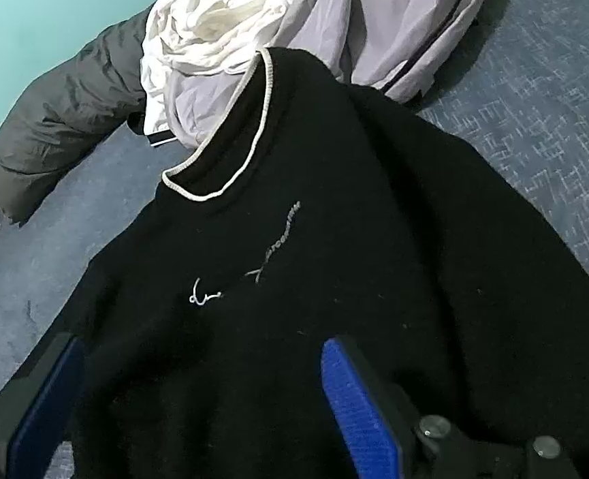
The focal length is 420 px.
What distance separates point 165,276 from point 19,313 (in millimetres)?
390

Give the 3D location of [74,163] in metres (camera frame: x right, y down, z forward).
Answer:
(-0.532, -0.188, 0.910)

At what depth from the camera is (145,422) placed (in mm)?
224

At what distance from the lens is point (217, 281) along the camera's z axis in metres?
0.30

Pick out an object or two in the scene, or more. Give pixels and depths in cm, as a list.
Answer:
- rolled grey duvet (69, 106): 81.6 cm
- black sweater (293, 311): 23.0 cm

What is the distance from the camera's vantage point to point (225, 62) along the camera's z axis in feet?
1.58

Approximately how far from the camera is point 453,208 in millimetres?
217

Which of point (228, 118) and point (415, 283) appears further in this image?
point (228, 118)

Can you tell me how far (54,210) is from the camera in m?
0.80

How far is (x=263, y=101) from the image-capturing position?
1.116ft

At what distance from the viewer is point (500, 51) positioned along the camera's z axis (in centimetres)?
29.5

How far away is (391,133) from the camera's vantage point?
0.835ft

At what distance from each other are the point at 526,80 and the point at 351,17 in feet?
0.62

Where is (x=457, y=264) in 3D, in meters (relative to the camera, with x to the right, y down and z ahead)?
(0.082, 0.012, 0.197)

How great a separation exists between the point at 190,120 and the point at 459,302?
376 millimetres

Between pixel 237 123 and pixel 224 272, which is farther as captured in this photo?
pixel 237 123

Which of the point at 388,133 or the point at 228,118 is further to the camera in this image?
the point at 228,118

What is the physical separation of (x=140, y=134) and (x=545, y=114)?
710 mm
